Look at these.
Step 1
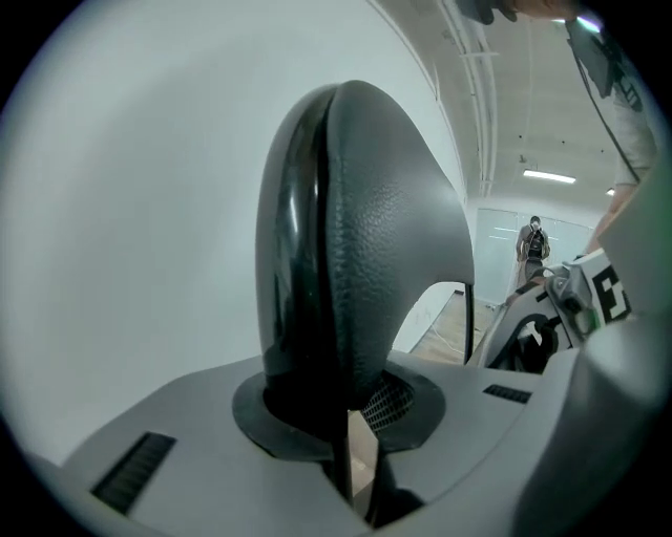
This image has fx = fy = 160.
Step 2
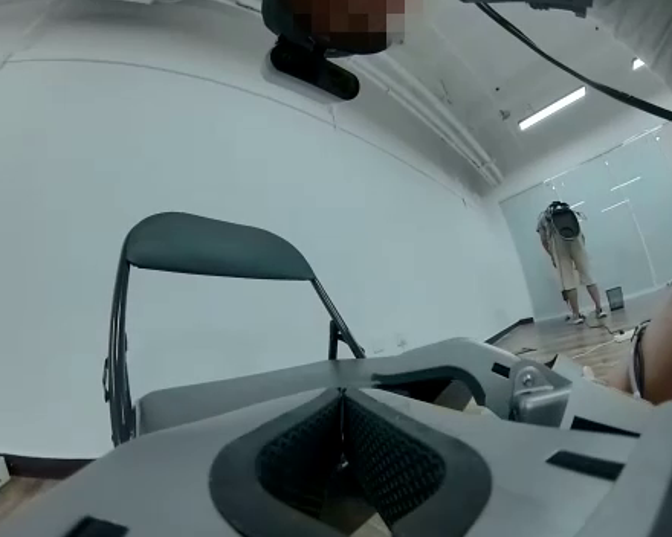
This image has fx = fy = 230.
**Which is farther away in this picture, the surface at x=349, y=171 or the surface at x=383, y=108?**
The surface at x=383, y=108.

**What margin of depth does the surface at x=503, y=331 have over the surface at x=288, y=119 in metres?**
About 1.24 metres.

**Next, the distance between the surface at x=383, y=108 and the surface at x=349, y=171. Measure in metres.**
About 1.39 metres.

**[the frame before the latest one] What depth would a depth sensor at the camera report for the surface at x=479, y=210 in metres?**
About 2.86 metres.

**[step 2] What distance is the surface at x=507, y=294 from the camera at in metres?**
About 3.21 metres.

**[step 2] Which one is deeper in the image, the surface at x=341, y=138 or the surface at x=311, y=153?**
The surface at x=341, y=138.

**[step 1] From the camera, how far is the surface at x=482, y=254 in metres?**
About 2.89 metres.

